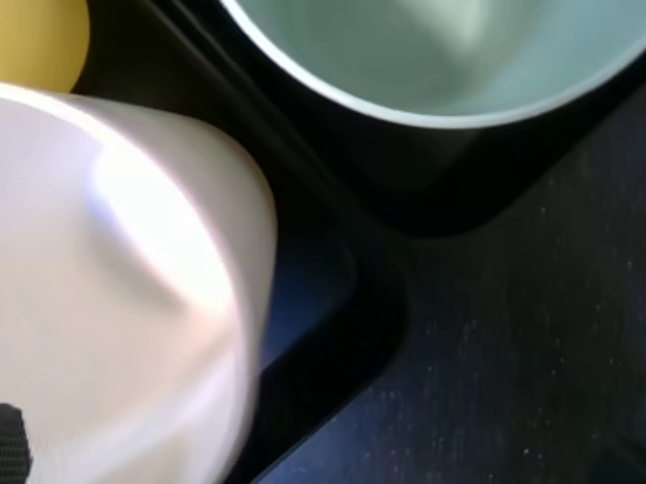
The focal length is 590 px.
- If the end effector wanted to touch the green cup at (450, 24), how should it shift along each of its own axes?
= right 38 millimetres, up 54 millimetres, forward 105 millimetres
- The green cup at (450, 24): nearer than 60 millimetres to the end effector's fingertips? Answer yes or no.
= no
